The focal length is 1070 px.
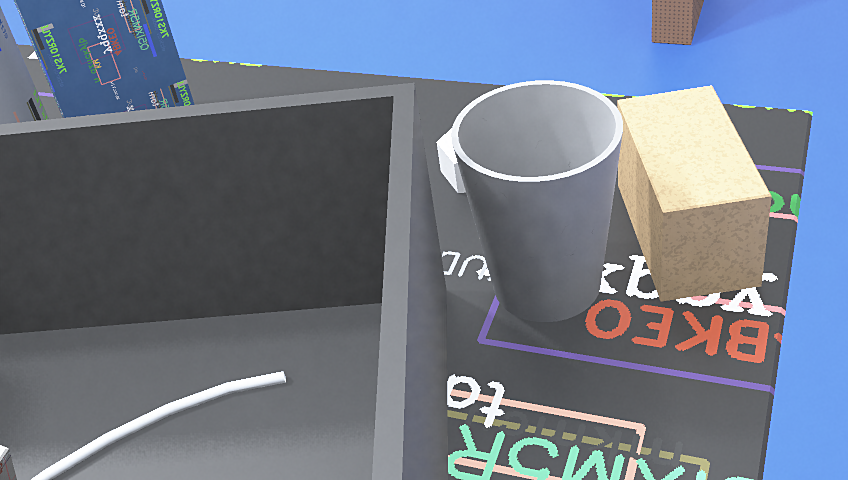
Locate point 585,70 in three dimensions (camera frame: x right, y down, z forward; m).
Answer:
(0.324, -0.340, 2.151)

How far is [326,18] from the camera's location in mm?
2443

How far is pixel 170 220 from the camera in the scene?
19.05 inches

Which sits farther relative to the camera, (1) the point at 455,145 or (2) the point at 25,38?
(2) the point at 25,38

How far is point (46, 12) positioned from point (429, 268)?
9.36 inches

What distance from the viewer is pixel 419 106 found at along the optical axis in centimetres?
64.4

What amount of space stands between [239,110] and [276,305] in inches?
4.45

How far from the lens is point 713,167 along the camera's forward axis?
48.0 centimetres

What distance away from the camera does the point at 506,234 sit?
459 millimetres

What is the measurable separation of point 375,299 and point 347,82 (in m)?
0.206

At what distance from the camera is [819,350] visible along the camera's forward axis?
1536 mm

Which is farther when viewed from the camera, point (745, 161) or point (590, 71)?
point (590, 71)

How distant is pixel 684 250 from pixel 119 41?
0.299 meters

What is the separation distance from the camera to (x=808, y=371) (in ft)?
4.956

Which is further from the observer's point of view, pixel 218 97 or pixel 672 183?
pixel 218 97

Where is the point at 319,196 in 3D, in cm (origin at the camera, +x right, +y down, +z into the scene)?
(-4.6, -1.9, 47.4)

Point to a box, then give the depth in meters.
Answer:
(692, 194), 0.468 meters

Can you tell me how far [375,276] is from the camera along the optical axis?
1.658ft
